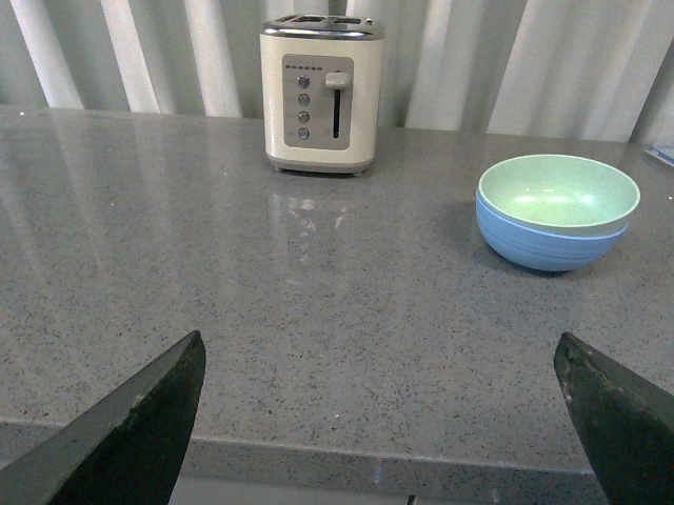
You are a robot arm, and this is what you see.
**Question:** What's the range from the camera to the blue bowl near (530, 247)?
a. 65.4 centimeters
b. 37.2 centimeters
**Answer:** b.

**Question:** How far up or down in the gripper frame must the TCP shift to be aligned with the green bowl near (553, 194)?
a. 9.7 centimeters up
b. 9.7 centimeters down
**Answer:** b.

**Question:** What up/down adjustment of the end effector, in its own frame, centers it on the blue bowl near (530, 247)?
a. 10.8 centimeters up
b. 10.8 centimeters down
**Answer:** b.

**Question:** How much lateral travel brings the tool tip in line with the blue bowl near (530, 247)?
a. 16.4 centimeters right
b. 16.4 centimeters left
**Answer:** a.

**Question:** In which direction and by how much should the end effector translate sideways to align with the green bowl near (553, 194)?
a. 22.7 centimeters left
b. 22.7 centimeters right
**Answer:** b.

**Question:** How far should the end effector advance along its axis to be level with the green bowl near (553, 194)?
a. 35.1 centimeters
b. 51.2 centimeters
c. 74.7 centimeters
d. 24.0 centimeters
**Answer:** a.

